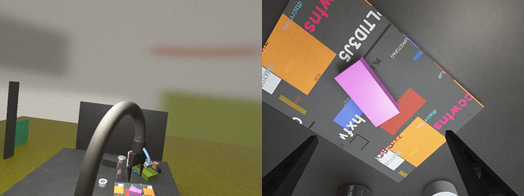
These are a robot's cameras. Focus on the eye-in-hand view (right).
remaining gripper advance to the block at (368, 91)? 6.6 cm
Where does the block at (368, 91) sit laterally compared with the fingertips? 1.6 cm left
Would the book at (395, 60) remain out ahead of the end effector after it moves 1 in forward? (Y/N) Y
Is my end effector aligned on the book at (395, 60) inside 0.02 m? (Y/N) N
